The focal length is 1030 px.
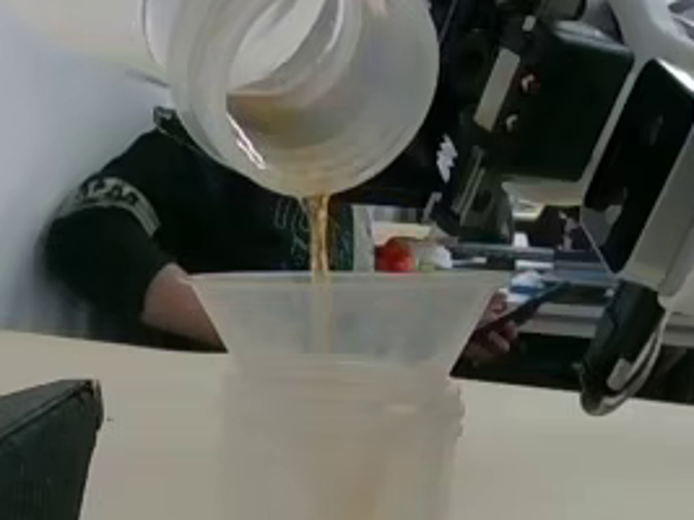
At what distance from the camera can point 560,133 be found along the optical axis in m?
0.23

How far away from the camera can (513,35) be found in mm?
228

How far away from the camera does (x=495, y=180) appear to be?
232 millimetres

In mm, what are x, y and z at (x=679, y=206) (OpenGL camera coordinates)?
(69, 11, -212)

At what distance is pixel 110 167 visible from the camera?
111.6 centimetres

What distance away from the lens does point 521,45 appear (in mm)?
224

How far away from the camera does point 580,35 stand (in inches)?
8.74

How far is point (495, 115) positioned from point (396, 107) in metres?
0.02

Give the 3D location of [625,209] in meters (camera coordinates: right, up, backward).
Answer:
(0.061, 0.011, -0.225)

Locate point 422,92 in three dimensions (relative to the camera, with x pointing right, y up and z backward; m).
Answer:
(0.016, 0.035, -0.217)

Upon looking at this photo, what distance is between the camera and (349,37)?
21.9cm

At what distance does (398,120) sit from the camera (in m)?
0.22

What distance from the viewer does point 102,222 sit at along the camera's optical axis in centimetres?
106.2
